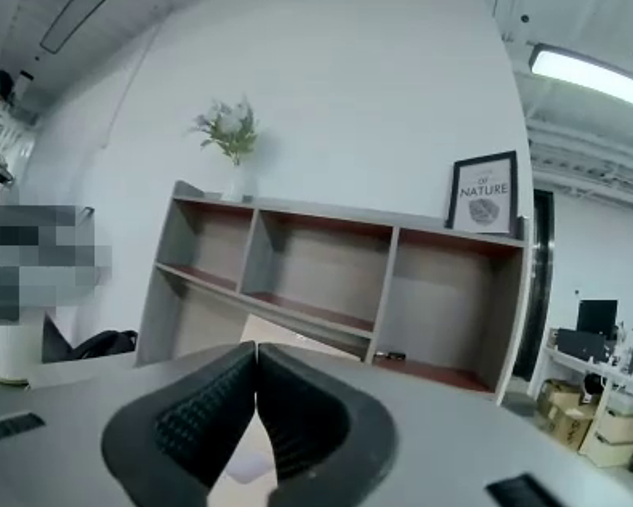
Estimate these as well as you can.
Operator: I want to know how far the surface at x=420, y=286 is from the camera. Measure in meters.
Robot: about 0.582 meters
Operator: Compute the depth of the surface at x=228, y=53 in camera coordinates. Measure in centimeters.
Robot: about 87.9 centimeters
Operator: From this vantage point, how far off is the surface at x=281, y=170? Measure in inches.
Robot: about 28.4 inches
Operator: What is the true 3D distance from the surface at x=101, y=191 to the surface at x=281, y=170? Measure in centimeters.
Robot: about 113.6 centimeters
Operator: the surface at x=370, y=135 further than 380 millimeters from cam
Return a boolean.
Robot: true
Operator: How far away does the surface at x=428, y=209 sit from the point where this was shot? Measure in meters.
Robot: about 0.609 meters
